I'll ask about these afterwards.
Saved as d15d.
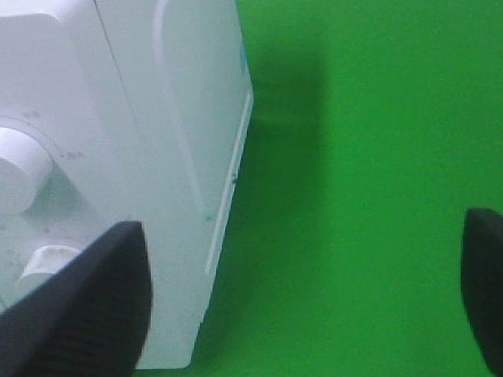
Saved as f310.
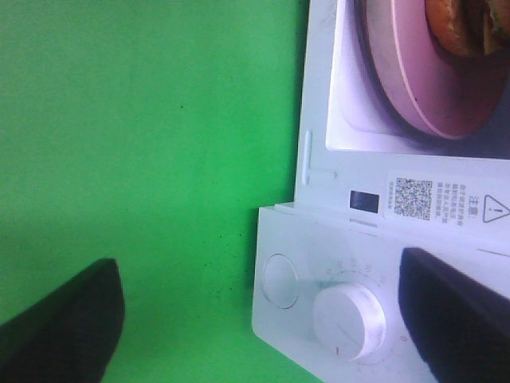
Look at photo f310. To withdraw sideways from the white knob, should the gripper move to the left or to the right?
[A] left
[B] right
[A]
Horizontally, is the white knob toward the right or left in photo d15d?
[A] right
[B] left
[B]
